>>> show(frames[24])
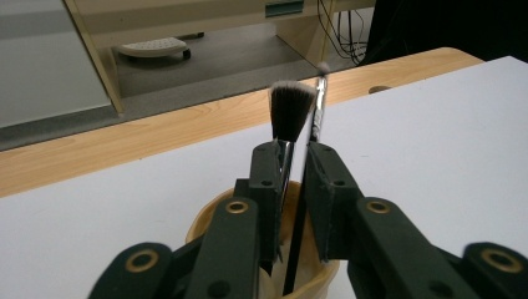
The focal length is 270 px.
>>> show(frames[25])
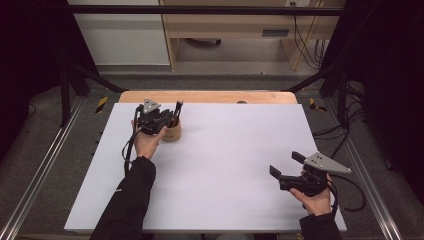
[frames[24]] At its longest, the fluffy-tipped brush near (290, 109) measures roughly 0.030 m.
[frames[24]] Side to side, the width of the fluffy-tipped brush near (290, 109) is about 0.020 m.
